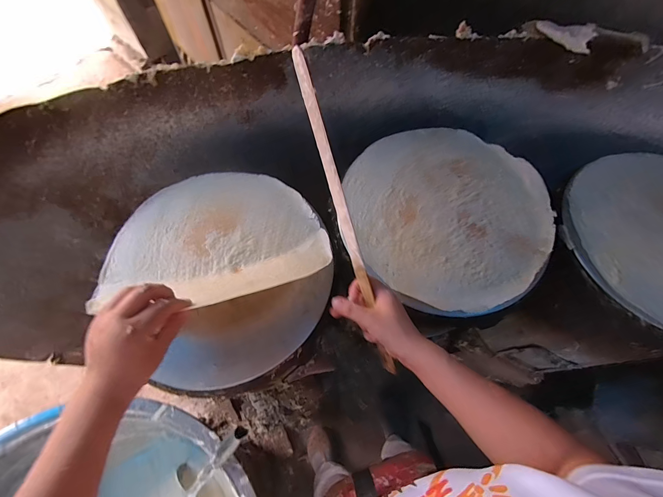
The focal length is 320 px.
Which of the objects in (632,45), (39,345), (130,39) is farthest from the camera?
(130,39)

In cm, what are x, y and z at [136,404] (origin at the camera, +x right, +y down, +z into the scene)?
(-33.3, 26.7, 53.9)

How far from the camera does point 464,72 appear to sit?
653mm

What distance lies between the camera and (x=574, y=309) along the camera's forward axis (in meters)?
0.62

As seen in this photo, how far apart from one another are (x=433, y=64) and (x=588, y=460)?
65.8 cm

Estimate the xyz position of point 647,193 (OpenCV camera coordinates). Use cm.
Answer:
(60.6, -10.5, 60.5)

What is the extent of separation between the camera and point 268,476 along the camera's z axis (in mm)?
991

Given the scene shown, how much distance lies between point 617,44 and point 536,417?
0.71m

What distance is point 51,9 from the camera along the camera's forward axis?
5.966 feet

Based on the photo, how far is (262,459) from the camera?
1001 mm

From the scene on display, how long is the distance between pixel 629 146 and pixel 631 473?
0.79 m

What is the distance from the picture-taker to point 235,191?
0.59 m

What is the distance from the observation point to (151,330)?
1.050 ft

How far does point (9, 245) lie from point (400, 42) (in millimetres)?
874

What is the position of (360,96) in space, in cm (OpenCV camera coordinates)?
(6.3, -33.0, 68.7)

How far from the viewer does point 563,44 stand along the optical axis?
0.58 metres

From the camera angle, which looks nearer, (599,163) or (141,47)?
(599,163)

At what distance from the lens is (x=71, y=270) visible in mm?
780

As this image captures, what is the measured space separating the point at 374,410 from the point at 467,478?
3.417ft

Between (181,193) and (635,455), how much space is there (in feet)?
4.06

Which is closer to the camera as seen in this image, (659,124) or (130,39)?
(659,124)

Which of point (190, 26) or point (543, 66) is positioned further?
point (190, 26)

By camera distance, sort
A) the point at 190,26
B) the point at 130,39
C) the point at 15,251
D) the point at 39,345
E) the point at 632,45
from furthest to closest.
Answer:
1. the point at 130,39
2. the point at 190,26
3. the point at 39,345
4. the point at 15,251
5. the point at 632,45
